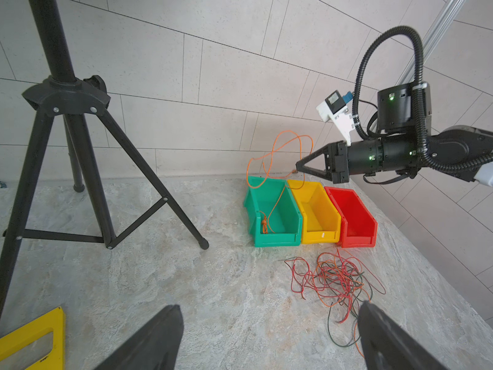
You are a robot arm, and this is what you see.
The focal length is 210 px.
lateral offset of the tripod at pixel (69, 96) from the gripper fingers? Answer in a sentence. The left-right offset of the tripod at pixel (69, 96) with respect to the end effector is 8.4 in left.
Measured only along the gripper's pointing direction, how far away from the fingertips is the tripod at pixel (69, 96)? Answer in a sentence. The remaining forward travel before the fingers are even with the tripod at pixel (69, 96) is 6.9 in.
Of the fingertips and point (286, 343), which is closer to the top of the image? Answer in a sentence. The fingertips are nearer the top of the image than point (286, 343).
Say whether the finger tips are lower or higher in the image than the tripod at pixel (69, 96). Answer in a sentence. In the image, the finger tips appear lower than the tripod at pixel (69, 96).
